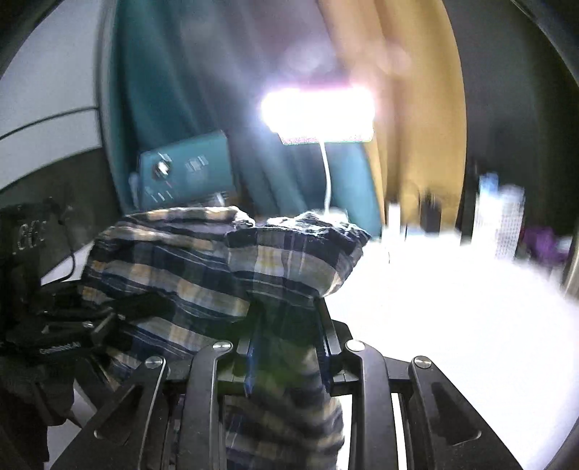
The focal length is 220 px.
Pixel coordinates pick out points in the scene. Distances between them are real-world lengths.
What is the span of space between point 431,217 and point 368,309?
0.258m

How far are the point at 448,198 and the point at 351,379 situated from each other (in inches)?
19.06

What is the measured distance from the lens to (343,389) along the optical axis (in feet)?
0.217

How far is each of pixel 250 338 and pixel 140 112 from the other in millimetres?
717

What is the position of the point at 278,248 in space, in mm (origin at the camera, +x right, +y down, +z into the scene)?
(-5, 0, 113)

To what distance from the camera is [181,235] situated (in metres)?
0.140

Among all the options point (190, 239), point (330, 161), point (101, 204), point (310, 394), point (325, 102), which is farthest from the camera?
point (101, 204)

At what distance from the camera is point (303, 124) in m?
0.303

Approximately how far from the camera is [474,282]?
284mm

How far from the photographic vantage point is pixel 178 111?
480 millimetres

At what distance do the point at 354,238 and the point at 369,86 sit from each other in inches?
12.56

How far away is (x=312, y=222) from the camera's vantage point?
12.2 cm

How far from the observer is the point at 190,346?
116 millimetres

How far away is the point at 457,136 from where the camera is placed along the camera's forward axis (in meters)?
0.301

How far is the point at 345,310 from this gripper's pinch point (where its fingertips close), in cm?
20.8

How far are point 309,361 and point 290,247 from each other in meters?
0.060

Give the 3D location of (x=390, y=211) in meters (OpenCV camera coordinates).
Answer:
(0.225, -0.080, 0.445)

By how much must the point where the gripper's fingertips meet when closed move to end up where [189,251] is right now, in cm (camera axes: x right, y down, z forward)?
(-6.7, -3.4, 1.0)

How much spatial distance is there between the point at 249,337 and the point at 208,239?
78 mm

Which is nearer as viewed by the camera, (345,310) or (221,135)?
(345,310)

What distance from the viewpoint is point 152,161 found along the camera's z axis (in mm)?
444

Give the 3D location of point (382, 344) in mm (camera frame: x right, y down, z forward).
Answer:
(118, 120, 241)

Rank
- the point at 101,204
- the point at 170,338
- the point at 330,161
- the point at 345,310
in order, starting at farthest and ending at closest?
the point at 101,204, the point at 330,161, the point at 345,310, the point at 170,338

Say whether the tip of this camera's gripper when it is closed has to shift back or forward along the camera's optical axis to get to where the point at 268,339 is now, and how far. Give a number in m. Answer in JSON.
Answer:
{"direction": "back", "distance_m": 0.020}

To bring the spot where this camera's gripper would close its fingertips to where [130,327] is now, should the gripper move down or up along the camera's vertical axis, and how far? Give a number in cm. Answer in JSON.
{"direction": "down", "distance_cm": 1.9}

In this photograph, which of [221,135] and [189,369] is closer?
[189,369]

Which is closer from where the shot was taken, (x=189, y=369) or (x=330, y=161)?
(x=189, y=369)
